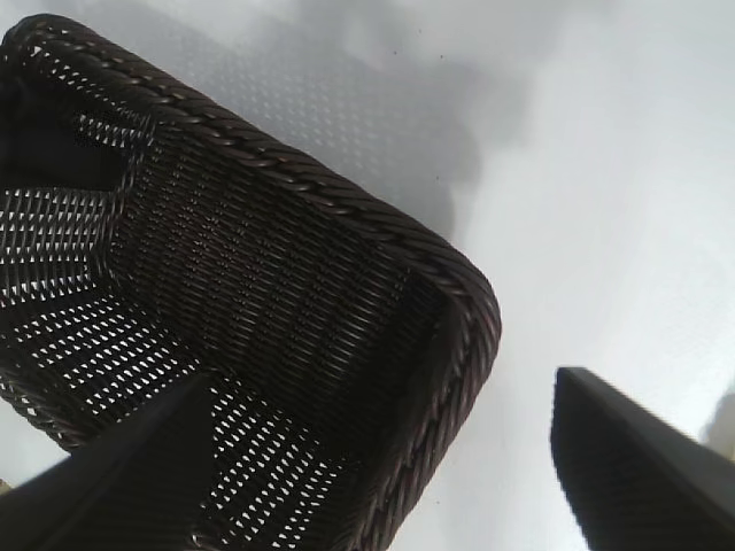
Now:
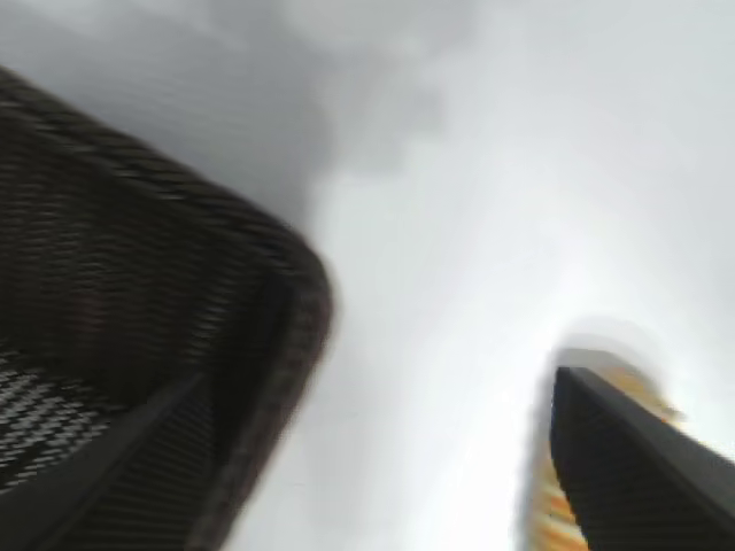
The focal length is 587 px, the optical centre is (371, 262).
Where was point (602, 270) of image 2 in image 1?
out of view
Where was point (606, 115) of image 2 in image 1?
out of view
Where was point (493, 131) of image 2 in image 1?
out of view
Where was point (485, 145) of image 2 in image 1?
out of view
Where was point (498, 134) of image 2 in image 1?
out of view
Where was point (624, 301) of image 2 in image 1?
out of view
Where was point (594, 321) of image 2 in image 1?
out of view
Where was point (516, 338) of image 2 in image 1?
out of view
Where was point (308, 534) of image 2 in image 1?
out of view
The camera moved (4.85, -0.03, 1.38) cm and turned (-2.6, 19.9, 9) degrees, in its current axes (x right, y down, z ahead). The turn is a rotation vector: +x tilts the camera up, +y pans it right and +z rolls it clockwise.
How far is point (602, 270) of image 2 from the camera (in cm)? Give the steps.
Same point in image 1: out of view, so can't triangulate
Depth by eye ≈ 34.0 cm
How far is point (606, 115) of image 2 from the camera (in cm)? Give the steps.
Same point in image 1: out of view, so can't triangulate
Depth by eye ≈ 33.9 cm
